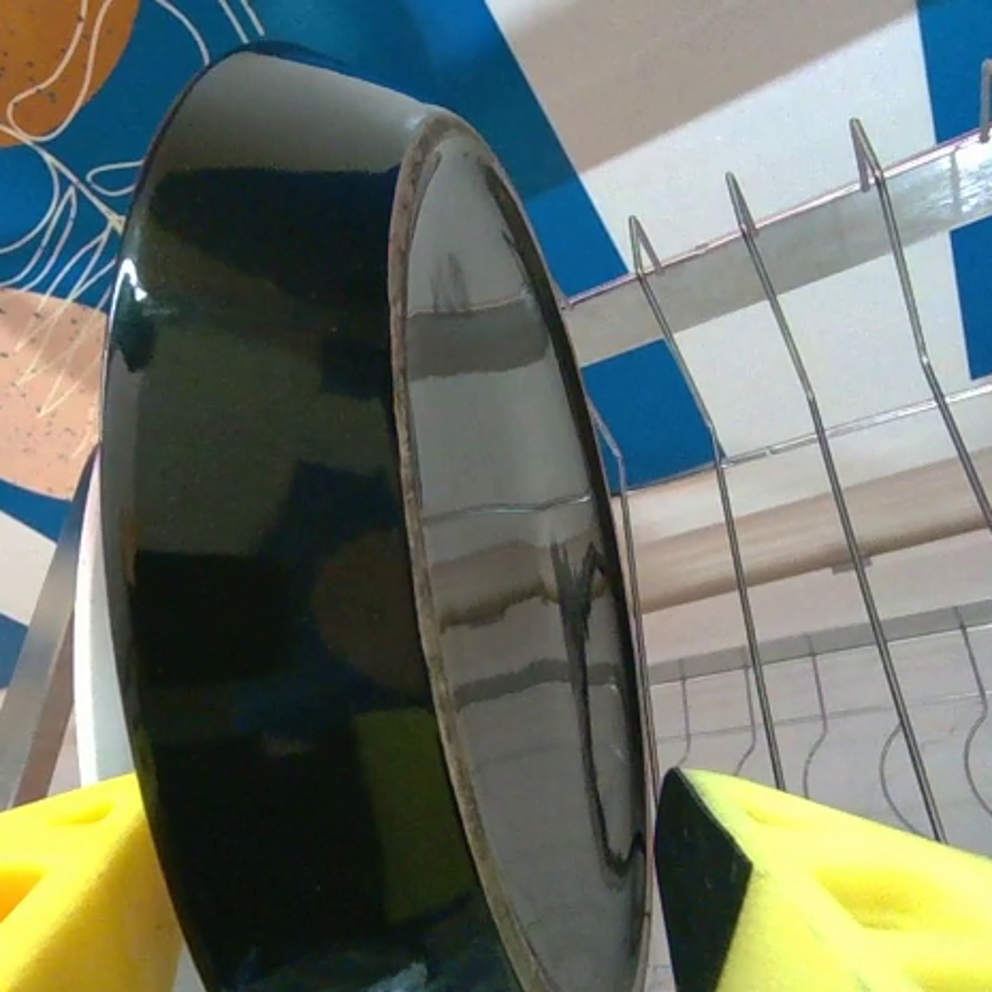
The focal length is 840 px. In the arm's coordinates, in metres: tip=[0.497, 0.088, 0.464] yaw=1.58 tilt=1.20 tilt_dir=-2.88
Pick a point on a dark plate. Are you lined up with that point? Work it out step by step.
Dark plate: at (372, 630)
Going straight down, the gripper lands at: (430, 811)
Error right in the picture ≈ 0.008 m (measured in the arm's xy plane; from this camera angle, the point appears left of the landing spot)
Error up in the picture ≈ 0.009 m
Picture right, in the arm's axes = (cos(yaw), sin(yaw)) = (cos(1.58), sin(1.58)) = (-0.009, 1.000)
Picture up, in the arm's axes = (-sin(yaw), cos(yaw)) = (-1.000, -0.009)
Move = error right · picture right + error up · picture up = 0.008 · (-0.009, 1.000) + 0.009 · (-1.000, -0.009) = (-0.009, 0.008) m
Target = tip + move = (0.497, 0.088) + (-0.009, 0.008) = (0.488, 0.096) m
Length of the move = √((-0.009)² + 0.008²) = 0.012 m
Lined up (within 0.02 m)? 0.012 < 0.02, so yes
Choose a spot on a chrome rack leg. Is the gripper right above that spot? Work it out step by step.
Chrome rack leg: at (732, 186)
Going straight down, the gripper lands at: (430, 811)
Error right in the picture ≈ 0.054 m
Error up in the picture ≈ 0.259 m
Picture right, in the arm's axes = (cos(yaw), sin(yaw)) = (cos(1.58), sin(1.58)) = (-0.009, 1.000)
Picture up, in the arm's axes = (-sin(yaw), cos(yaw)) = (-1.000, -0.009)
Move = error right · picture right + error up · picture up = 0.054 · (-0.009, 1.000) + 0.259 · (-1.000, -0.009) = (-0.259, 0.052) m
Target = tip + move = (0.497, 0.088) + (-0.259, 0.052) = (0.238, 0.140) m
Length of the move = √((-0.259)² + 0.052²) = 0.264 m
Lined up (within 0.02 m)? 0.264 ≥ 0.02, so no
